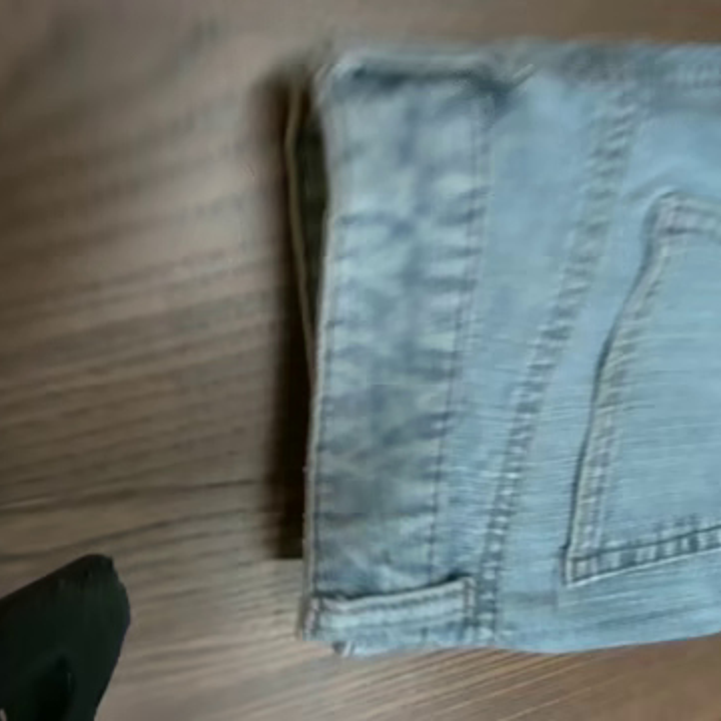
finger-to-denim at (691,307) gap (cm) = 18
